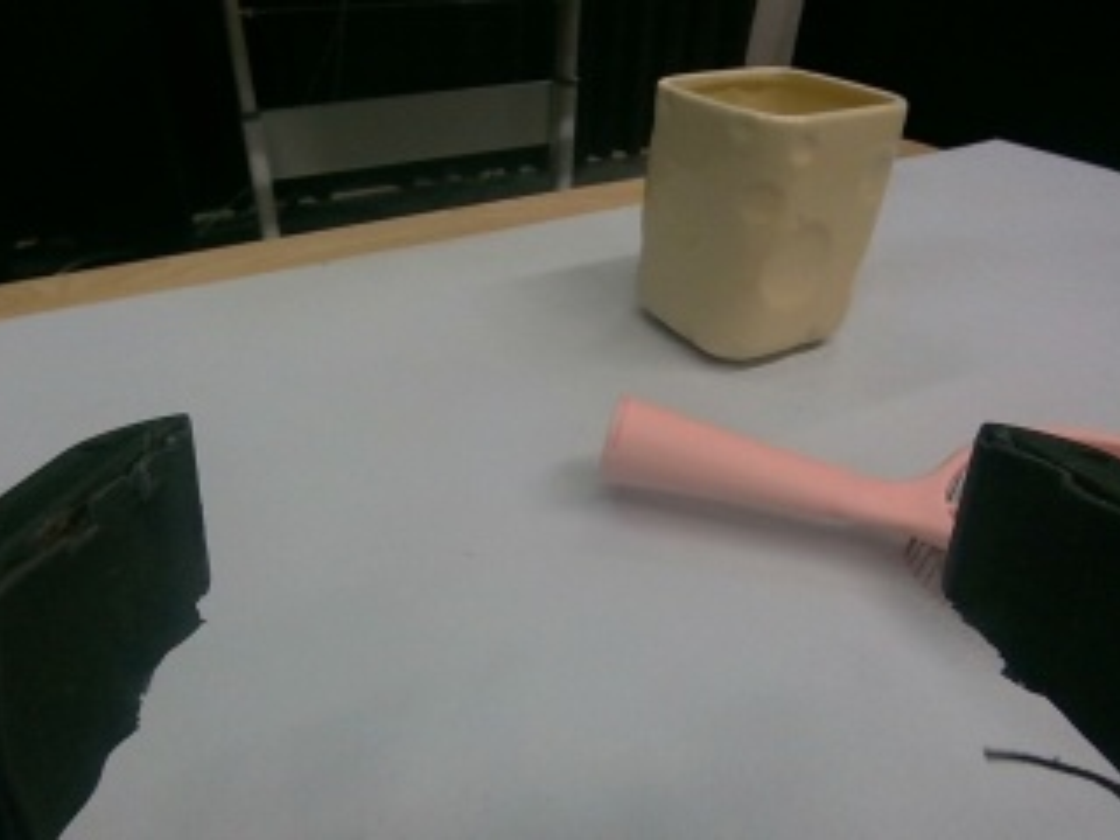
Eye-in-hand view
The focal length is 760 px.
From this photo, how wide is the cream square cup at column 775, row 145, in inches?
3.8
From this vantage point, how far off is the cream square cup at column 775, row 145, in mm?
288
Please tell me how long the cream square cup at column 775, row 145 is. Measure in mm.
143
